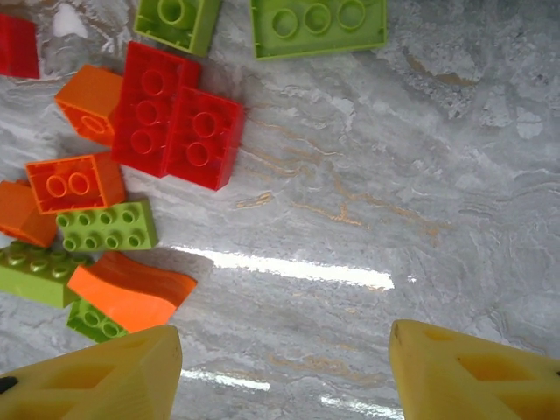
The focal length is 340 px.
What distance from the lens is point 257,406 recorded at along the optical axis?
25.2 cm

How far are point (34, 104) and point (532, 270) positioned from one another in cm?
31.3

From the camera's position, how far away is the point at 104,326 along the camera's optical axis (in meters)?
0.238

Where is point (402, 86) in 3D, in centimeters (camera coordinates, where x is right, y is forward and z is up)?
(6.2, 17.4, 6.4)

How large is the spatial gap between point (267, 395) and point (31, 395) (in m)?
0.217

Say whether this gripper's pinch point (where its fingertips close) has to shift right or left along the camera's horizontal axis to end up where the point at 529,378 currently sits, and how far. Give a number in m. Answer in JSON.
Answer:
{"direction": "right", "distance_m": 0.044}

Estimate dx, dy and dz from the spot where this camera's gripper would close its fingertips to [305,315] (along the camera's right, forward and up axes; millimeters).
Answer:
(15, 129, -33)

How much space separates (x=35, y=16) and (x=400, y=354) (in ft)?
0.835

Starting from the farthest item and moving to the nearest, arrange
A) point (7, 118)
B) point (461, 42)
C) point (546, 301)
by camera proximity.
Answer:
point (7, 118) → point (546, 301) → point (461, 42)

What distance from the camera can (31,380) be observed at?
64 mm

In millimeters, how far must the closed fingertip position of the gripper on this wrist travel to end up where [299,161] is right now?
119

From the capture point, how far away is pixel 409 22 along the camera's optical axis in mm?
165

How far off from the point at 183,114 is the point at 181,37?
39mm

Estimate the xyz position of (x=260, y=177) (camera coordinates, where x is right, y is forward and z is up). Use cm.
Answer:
(-1.2, 20.1, 2.0)

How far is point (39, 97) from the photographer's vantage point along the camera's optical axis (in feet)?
0.695

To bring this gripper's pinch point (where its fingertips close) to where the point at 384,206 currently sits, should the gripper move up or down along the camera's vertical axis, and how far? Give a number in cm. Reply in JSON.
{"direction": "up", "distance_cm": 3.8}

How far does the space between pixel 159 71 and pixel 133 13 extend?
4.6 centimetres

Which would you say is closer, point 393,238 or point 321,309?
point 393,238

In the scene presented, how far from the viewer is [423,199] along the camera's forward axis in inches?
7.39

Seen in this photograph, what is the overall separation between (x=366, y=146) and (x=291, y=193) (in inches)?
1.95

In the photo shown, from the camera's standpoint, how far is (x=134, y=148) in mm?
185

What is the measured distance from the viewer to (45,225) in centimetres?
22.3

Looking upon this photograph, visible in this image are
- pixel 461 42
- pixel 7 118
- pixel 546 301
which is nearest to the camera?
pixel 461 42

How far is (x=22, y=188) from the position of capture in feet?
0.708

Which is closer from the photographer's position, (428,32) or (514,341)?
(428,32)

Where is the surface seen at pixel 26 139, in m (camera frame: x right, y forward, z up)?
(-0.167, 0.222, 0.047)
